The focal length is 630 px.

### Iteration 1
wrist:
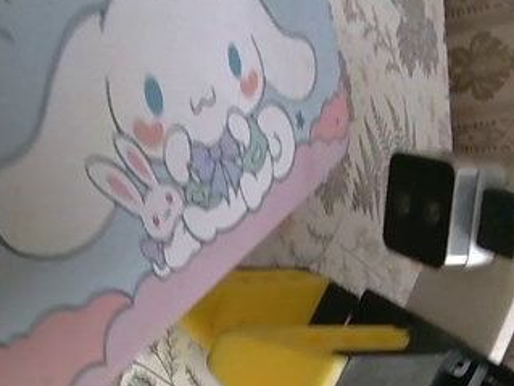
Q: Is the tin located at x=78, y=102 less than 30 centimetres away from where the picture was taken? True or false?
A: True.

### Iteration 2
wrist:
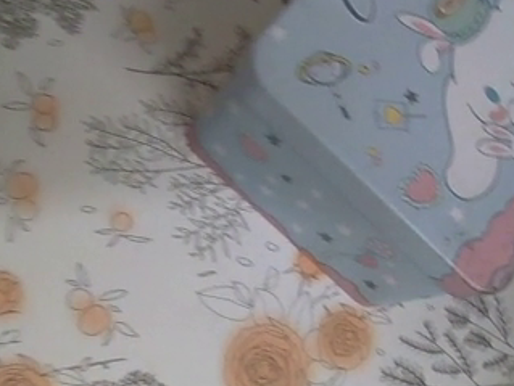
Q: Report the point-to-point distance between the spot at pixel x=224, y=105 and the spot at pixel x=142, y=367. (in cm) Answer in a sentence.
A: In the real scene, the spot at pixel x=224, y=105 and the spot at pixel x=142, y=367 are separated by 10.9 centimetres, point to point.
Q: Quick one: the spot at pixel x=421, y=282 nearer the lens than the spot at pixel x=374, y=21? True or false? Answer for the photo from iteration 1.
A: True.
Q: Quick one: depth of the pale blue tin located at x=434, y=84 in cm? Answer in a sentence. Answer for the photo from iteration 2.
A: The estimated depth of the pale blue tin located at x=434, y=84 from the camera is 24.7 centimetres.
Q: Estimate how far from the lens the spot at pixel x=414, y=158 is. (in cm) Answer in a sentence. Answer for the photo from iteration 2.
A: The scene depth at the spot at pixel x=414, y=158 is 23.3 centimetres.
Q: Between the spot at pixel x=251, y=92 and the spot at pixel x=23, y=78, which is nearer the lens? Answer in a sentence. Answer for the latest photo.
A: From the camera's viewpoint, the closer of the spot at pixel x=23, y=78 and the spot at pixel x=251, y=92 is the spot at pixel x=251, y=92.
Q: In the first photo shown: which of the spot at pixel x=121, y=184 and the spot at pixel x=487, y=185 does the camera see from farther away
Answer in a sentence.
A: Of the spot at pixel x=121, y=184 and the spot at pixel x=487, y=185, the one with the larger depth is the spot at pixel x=487, y=185.
